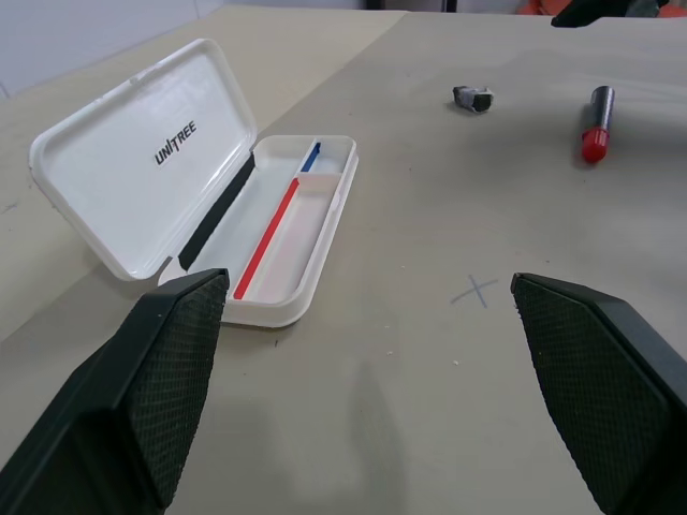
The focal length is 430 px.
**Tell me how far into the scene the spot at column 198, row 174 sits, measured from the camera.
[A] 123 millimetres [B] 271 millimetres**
B

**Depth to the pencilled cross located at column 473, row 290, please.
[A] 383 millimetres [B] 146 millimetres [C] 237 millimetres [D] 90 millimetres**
C

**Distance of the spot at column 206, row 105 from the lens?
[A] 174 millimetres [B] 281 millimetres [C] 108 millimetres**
B

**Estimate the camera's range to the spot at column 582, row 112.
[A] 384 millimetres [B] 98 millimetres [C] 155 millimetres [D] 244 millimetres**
A

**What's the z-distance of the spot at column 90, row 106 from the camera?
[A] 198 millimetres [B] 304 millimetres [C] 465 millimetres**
A

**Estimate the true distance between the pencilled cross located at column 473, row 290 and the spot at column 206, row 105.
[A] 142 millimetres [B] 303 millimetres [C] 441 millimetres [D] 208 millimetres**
D

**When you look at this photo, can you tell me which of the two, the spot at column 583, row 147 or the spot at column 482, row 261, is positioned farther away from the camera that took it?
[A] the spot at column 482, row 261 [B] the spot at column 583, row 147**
B

